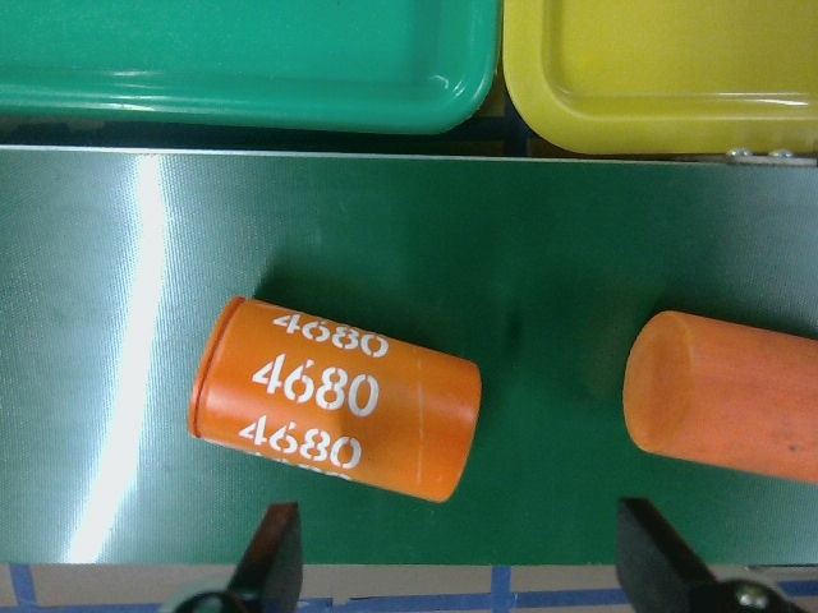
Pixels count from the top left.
What two moves in the plane perpendicular to the gripper's axis would put the TCP in line with the yellow tray located at x=609, y=75 in centimetres? Roughly is fine. Use signs: + is right and up.
Answer: (7, 14)
How should I move, left or right, to get my gripper in line with the green tray located at x=322, y=64?
Answer: left
How far forward of the tool tip is the yellow tray located at x=609, y=75, along the tool axis in centimetres? Roughly is fine.
Answer: 10
I'd like to know the vertical offset, gripper frame, from my fingers' line to the green tray located at x=322, y=64. In centimetres, please. Roughly is fine. Count up as positive.
Answer: 15
